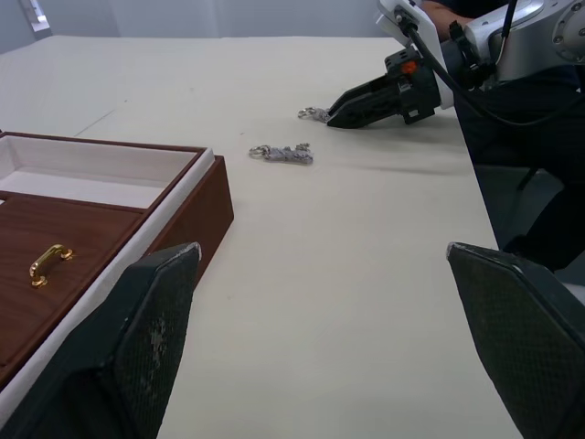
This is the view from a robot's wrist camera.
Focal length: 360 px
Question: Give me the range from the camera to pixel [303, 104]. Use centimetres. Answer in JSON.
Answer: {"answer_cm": 41.9}

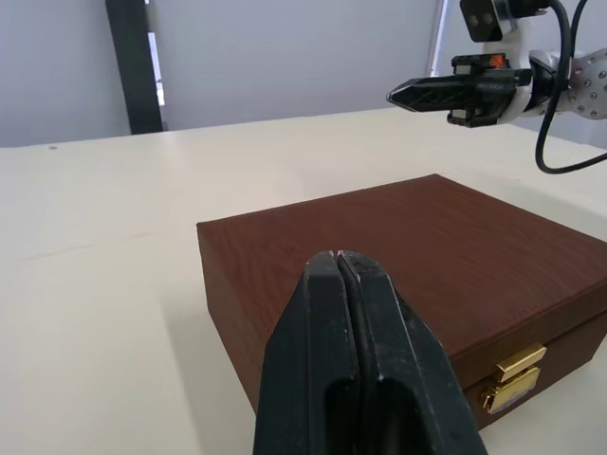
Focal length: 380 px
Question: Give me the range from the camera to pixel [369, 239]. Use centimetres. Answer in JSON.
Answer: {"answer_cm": 23.5}

